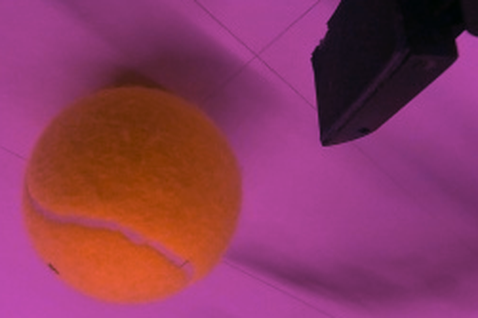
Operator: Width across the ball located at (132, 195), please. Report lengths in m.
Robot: That'd be about 0.061 m.
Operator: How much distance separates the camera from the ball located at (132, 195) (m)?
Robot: 0.101 m.
